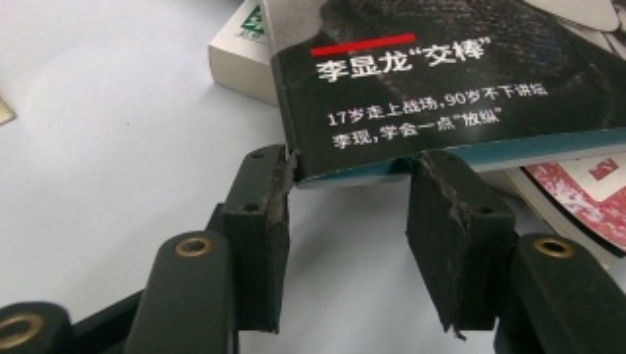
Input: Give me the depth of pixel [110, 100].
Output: About 146 millimetres
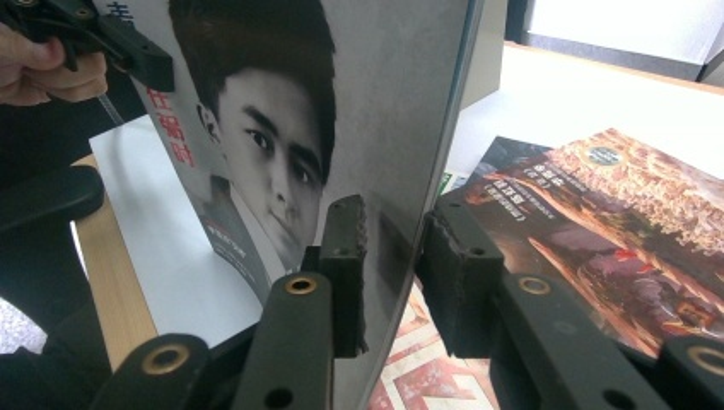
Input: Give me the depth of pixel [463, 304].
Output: About 75 millimetres
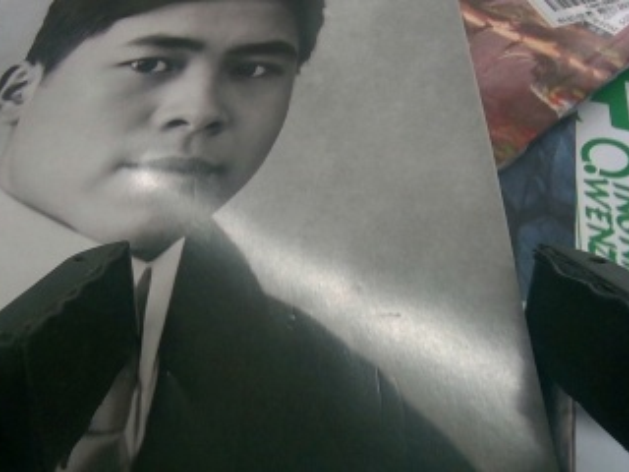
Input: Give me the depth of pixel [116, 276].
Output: About 80 millimetres
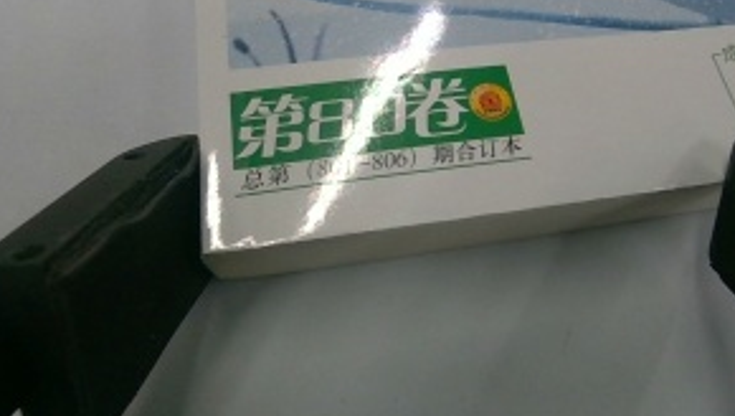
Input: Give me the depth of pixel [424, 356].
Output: About 97 millimetres
